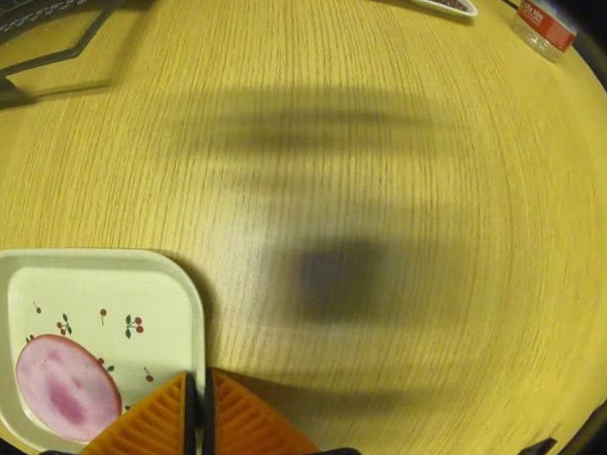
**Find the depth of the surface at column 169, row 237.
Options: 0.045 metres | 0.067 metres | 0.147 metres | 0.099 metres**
0.147 metres

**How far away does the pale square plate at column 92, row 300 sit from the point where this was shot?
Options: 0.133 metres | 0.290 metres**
0.133 metres

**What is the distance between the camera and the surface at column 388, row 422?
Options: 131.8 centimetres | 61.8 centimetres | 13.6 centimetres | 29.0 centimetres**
13.6 centimetres

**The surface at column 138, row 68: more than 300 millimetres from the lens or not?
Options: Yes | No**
No

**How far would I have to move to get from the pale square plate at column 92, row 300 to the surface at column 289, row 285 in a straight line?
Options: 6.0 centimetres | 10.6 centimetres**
10.6 centimetres

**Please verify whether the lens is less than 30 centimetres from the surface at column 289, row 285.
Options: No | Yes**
Yes

